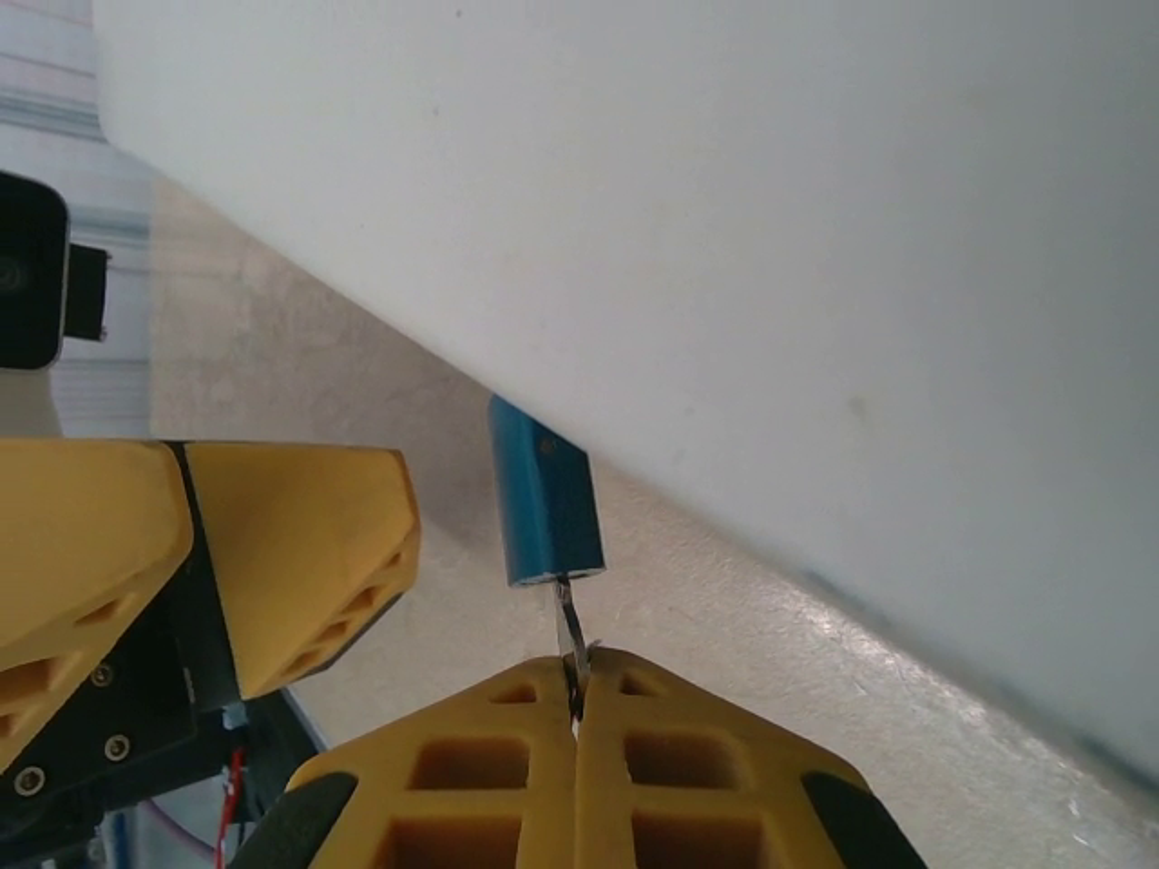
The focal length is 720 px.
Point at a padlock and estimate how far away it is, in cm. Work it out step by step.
Pixel: (544, 491)
Edges: (534, 420), (557, 578)
Apparent span = sqrt((557 - 534)^2 + (578 - 420)^2) = 160 px
Physical span ≈ 1.9 cm
Distance = focal length * physical span / apparent span = 720 * 1.9 / 160 = 8.6 cm
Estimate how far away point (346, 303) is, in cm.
25.8
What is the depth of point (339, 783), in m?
0.06
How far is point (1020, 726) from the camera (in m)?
0.10
